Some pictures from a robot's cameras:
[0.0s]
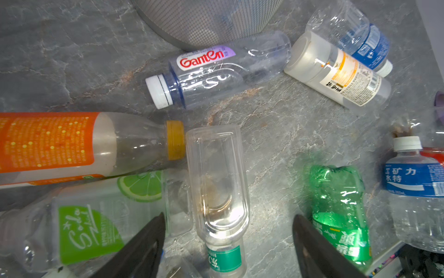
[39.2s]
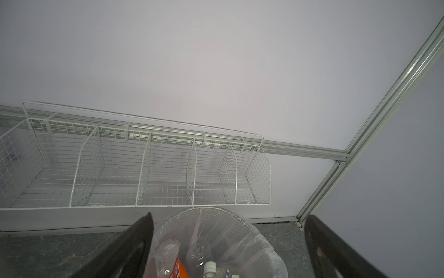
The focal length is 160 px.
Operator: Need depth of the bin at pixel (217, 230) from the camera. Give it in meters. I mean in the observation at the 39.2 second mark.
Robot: 0.422
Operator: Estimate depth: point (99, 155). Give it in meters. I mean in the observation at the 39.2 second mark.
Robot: 0.415
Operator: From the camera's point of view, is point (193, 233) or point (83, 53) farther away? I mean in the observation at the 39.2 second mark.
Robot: point (193, 233)
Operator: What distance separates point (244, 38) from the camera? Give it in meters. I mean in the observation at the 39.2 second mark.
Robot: 0.365
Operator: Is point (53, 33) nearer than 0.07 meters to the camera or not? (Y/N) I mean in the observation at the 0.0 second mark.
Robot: N
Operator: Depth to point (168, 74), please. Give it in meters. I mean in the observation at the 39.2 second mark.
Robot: 0.367
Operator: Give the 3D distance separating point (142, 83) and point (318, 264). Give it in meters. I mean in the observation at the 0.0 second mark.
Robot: 0.225
